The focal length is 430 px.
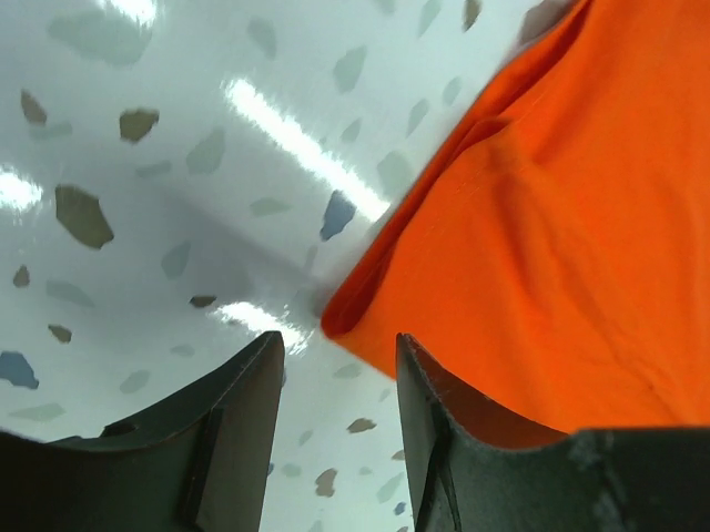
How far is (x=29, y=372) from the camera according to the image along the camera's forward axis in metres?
0.141

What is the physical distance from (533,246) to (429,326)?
2.48 inches

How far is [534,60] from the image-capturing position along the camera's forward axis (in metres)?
0.177

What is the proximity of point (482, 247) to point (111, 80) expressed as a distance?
0.155 metres

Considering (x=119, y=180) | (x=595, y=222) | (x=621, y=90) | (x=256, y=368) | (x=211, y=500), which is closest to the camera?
(x=211, y=500)

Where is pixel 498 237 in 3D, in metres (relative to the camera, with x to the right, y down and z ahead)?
(0.063, -0.015, 0.200)

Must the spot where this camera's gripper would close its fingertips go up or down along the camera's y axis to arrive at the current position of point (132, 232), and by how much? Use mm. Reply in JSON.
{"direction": "up", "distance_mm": 37}

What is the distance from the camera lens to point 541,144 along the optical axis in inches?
7.70

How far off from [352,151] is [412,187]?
3.1cm

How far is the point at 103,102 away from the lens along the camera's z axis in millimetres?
124

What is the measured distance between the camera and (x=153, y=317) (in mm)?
152

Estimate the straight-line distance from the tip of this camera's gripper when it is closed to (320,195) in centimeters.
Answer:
5.5

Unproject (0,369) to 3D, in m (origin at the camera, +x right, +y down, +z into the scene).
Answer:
(-0.116, 0.032, 0.137)

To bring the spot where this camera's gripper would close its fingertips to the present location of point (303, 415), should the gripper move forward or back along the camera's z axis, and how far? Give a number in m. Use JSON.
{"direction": "forward", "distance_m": 0.048}

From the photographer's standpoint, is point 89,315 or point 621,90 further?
point 621,90

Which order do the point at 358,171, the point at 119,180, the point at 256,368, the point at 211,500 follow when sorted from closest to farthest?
the point at 211,500 → the point at 256,368 → the point at 119,180 → the point at 358,171

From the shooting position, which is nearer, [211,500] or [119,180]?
[211,500]

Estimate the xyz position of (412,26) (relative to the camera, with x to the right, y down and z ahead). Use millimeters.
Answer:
(18, -88, 155)

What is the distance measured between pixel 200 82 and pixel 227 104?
0.010 m

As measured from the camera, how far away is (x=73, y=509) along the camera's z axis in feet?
0.141

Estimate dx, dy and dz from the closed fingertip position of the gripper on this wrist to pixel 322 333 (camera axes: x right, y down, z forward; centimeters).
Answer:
(-0.9, 0.3, 3.6)

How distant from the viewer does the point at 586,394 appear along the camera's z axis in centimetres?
28.5

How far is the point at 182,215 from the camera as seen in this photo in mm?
144

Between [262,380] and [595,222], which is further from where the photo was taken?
[595,222]

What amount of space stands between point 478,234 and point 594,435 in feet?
0.554

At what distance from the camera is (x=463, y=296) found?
207 mm

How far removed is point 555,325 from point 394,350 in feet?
0.336
